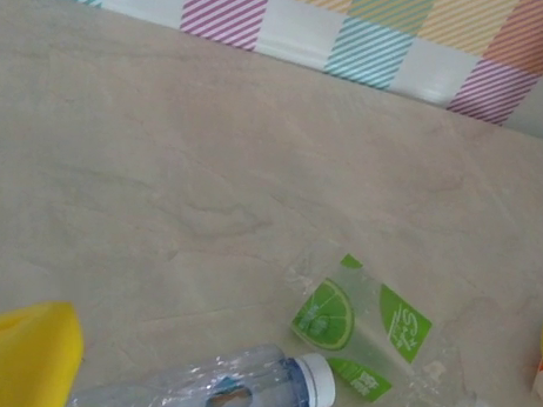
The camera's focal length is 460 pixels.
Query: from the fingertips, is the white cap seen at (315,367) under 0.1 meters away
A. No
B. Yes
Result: A. No
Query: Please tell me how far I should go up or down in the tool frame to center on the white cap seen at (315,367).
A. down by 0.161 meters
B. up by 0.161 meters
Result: A. down by 0.161 meters
